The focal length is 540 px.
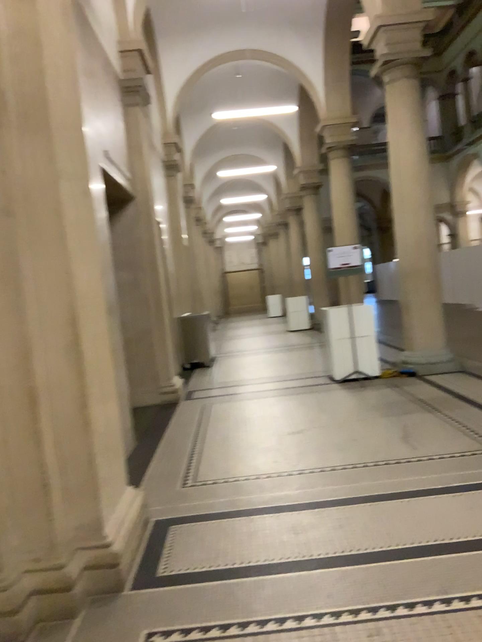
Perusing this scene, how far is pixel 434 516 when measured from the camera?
301 centimetres

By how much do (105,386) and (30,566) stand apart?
0.98 metres

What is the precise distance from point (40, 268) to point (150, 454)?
2.60 metres

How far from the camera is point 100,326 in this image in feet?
10.00

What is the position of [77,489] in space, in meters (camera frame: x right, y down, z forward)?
(-0.83, 0.86, 2.71)

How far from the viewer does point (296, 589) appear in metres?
2.45

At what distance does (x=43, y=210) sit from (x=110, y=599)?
6.24 feet

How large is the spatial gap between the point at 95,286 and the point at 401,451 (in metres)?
2.64

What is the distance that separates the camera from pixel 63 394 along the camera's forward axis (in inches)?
104

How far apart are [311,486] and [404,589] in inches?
51.4

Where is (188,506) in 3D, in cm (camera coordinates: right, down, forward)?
(-35, 123, 352)

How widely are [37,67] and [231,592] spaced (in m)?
2.68

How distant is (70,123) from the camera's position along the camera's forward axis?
2.89 m

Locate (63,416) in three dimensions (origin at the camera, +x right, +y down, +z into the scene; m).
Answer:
(-0.88, 0.48, 2.64)

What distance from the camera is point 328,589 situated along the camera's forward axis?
243cm

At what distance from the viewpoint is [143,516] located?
3.45 meters

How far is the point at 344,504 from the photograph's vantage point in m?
3.31

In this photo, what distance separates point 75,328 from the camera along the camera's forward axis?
2.67m
